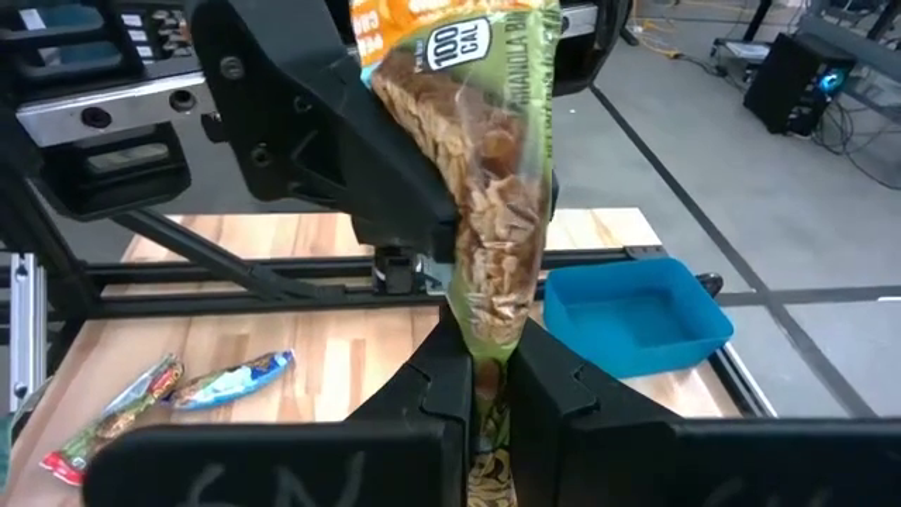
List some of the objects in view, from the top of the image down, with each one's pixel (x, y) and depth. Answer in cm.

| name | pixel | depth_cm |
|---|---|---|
| black computer tower | [800, 75] | 272.7 |
| blue plastic bin | [631, 318] | 58.0 |
| blue snack bar | [224, 386] | 45.4 |
| red green snack bar | [68, 464] | 39.4 |

